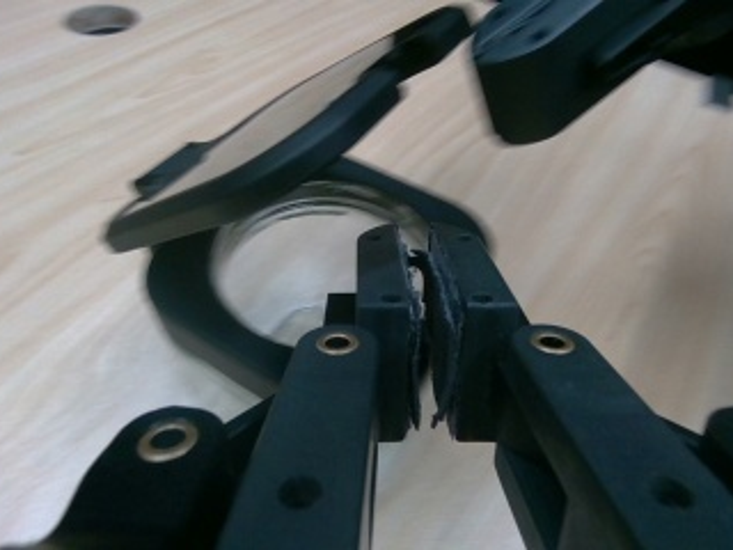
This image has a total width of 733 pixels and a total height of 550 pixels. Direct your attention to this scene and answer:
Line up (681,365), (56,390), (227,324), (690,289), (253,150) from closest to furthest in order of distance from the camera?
(253,150) < (227,324) < (56,390) < (681,365) < (690,289)

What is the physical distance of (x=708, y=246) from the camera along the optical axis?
0.856 ft

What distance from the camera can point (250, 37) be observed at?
0.36 m

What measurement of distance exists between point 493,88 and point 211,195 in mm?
62

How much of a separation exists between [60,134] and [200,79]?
9.1 centimetres

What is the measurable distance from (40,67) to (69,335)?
21.6cm

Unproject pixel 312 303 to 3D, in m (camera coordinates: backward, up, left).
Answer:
(-0.219, -0.013, 0.023)

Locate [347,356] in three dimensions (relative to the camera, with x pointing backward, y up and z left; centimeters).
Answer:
(-7.2, -1.2, 0.3)

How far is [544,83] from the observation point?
9.3 cm

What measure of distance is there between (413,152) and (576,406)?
25.1 cm

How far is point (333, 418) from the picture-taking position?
0.06m

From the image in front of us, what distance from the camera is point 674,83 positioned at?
1.200ft

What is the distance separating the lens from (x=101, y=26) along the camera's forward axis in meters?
0.36

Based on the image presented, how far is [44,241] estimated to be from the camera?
23.0 centimetres

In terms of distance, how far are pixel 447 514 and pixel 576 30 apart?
0.15 m

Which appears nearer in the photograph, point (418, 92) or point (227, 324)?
point (227, 324)

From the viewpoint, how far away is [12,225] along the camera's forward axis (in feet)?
0.77

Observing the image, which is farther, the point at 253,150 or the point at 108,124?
the point at 108,124

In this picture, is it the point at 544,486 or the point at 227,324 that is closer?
the point at 544,486

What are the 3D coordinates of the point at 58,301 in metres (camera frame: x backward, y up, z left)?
(-0.211, -0.011, 0.129)

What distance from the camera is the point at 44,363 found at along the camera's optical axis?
19.3cm

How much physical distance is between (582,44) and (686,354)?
0.590ft

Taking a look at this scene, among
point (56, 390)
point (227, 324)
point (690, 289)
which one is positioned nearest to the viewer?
point (227, 324)
